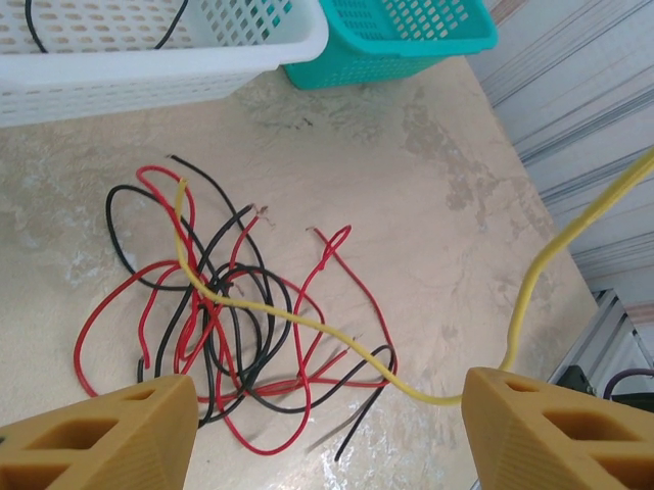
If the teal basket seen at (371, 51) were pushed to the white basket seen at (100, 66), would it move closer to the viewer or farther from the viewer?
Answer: Closer.
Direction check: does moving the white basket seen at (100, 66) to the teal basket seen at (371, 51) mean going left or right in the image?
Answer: Right.
